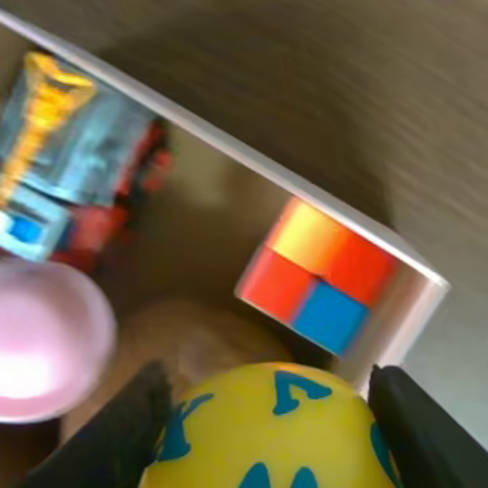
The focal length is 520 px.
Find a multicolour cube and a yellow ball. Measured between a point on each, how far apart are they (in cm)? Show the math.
Multicolour cube: at (317, 274), depth ≈ 21.2 cm
Yellow ball: at (271, 427), depth ≈ 7.7 cm
Difference in the image plane ≈ 1.8 cm
Depth difference = 21.2 - 7.7 = 13.5 cm
Distance = √(difference in the image plane² + depth difference²) = √(1.8² + 13.5²) = 13.6 cm
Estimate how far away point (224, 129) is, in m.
0.266
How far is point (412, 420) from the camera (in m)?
0.070
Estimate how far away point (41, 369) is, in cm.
19.8
